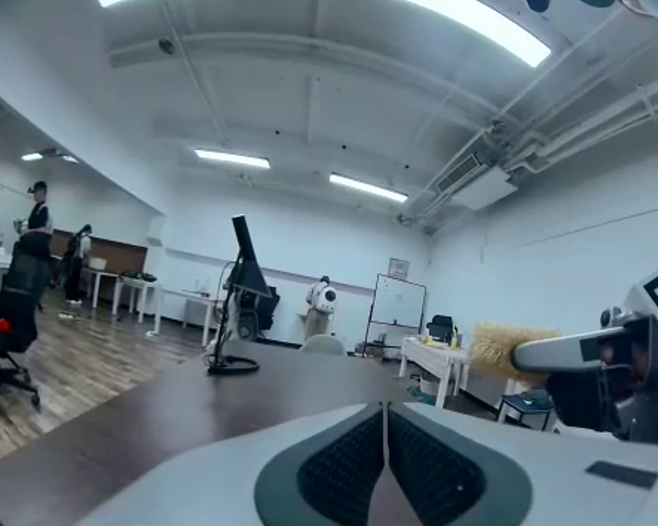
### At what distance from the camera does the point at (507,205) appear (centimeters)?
257.8 cm

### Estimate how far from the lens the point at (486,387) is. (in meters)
2.127 m

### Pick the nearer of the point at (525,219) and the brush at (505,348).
the brush at (505,348)

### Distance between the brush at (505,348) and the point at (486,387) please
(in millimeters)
3062 mm

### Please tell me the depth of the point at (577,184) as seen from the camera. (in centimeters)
145.6 cm

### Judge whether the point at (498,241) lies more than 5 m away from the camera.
no

